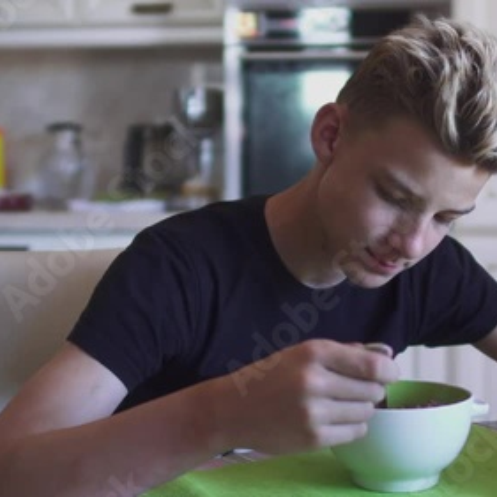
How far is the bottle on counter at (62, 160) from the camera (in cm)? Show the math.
Opposite edges: (66, 121), (66, 208)
Physical span ≈ 26.7 cm
Apparent span = 208 - 121 = 87 px
Focal length ≈ 990 px
Depth = focal length · physical span / apparent span = 990 · 26.7 / 87 = 303.8 cm
